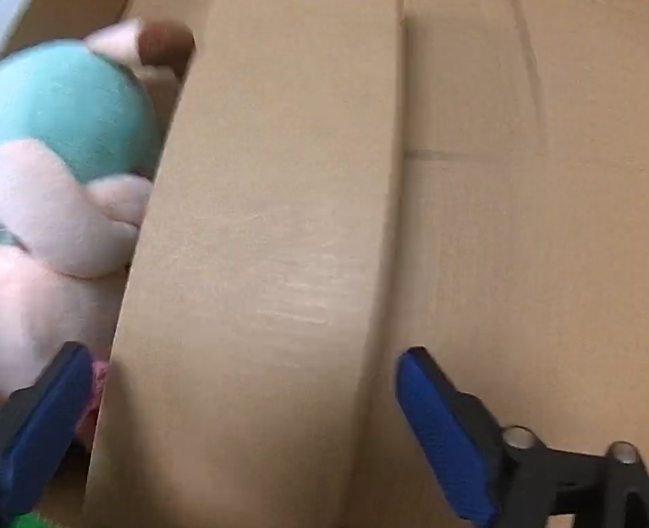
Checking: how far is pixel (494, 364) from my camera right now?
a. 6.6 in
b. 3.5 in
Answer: a
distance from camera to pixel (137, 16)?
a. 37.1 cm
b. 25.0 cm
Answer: b
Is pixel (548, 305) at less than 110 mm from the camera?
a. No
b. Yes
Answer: a
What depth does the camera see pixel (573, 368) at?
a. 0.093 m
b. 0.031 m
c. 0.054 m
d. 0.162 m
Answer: d
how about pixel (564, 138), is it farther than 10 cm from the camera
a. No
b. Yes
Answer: b
